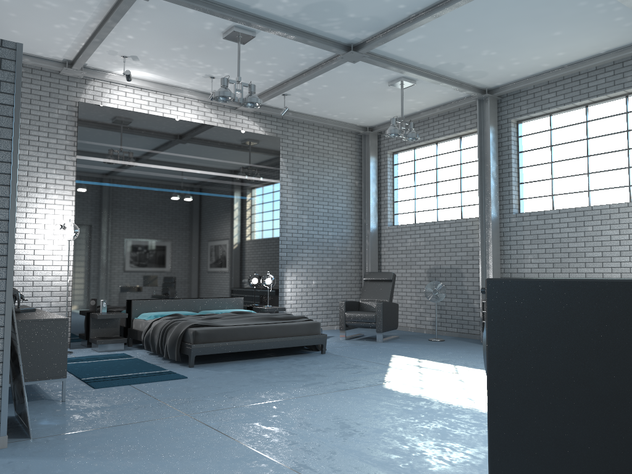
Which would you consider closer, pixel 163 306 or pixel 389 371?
pixel 389 371

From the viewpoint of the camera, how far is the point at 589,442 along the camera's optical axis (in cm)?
53

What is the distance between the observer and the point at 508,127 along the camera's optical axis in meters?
8.67

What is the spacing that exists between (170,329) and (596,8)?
6.10m

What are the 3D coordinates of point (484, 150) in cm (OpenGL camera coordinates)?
(270, 138, -875)

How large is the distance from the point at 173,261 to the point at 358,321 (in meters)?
3.05

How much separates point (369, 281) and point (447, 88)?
134 inches

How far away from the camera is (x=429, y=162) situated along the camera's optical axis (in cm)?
1025

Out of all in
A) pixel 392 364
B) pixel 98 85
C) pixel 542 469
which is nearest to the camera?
pixel 542 469

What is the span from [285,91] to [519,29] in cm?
350

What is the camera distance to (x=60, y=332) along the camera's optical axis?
14.7 ft

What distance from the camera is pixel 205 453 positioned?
3.20 meters

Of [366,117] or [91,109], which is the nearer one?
[91,109]

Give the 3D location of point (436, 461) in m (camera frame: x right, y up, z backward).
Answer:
(0.68, -1.27, -3.08)

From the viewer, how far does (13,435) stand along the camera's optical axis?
3.55m

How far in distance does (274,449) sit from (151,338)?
4.07 m

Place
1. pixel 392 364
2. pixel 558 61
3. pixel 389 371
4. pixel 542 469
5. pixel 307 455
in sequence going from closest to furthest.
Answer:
pixel 542 469
pixel 307 455
pixel 389 371
pixel 392 364
pixel 558 61

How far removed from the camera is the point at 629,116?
7375 mm

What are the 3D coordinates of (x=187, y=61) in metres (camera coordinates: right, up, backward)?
(-1.79, 2.44, -7.61)

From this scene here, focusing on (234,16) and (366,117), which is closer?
(234,16)

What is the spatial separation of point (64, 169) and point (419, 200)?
614 centimetres

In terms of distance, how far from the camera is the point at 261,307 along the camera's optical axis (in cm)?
919

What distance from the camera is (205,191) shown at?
8894 millimetres
